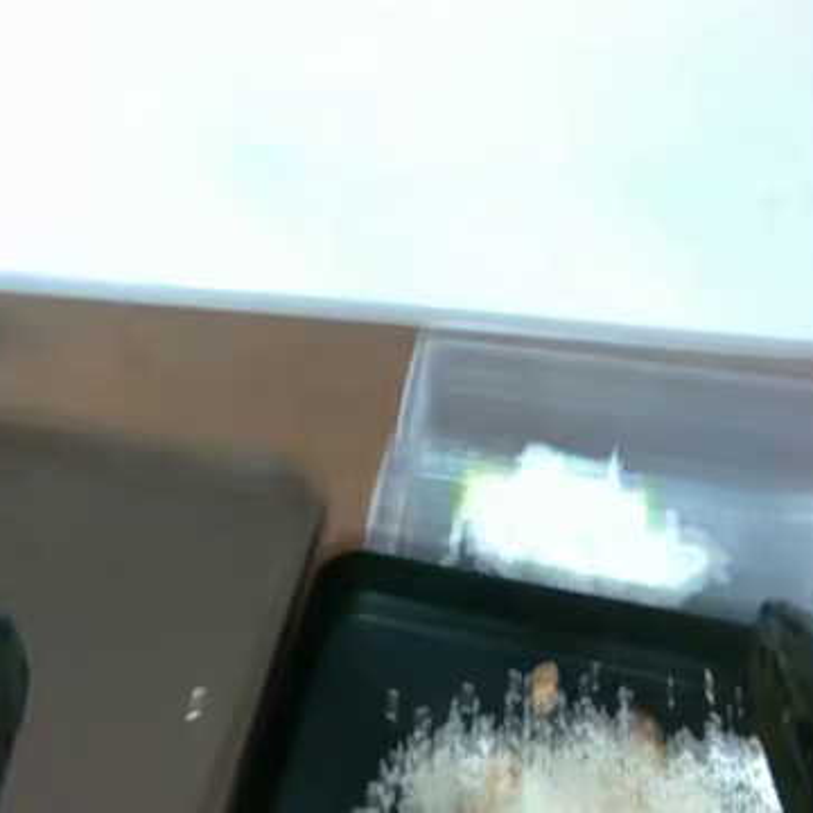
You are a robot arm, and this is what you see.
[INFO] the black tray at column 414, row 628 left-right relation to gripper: right
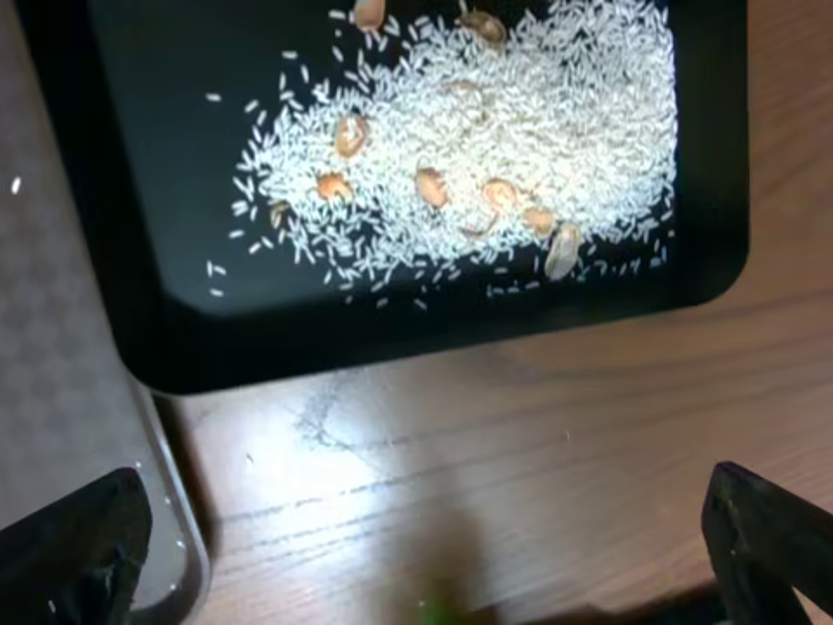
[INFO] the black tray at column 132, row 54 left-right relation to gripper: left
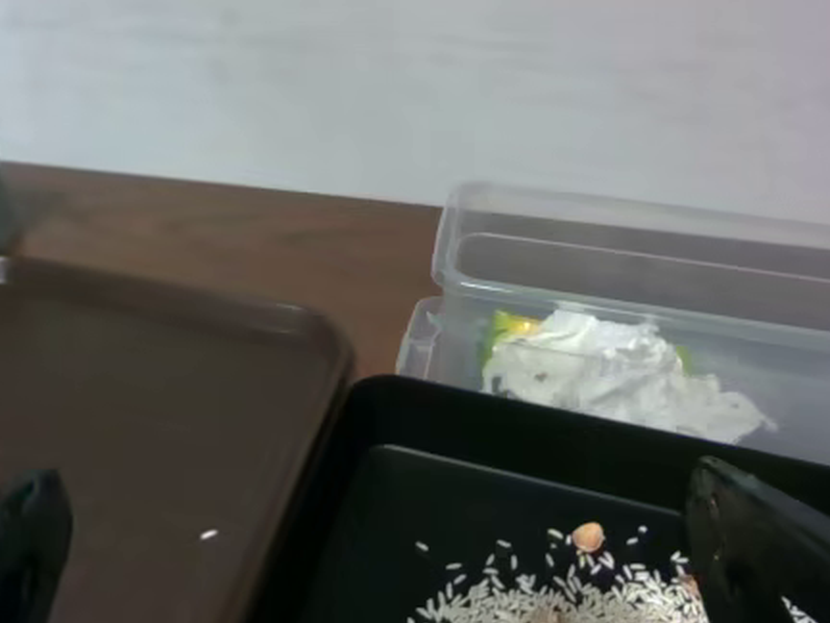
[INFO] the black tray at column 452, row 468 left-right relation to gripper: right
